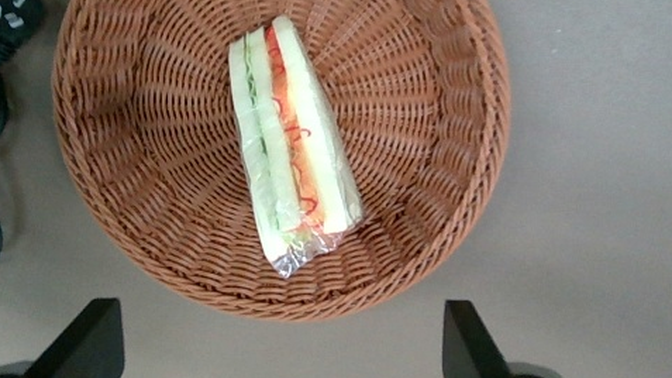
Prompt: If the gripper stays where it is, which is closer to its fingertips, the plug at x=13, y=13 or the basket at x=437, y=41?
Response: The basket.

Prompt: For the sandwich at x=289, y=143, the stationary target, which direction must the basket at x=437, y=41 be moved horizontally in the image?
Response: Left.

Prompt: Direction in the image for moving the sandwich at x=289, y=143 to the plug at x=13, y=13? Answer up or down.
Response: Up.

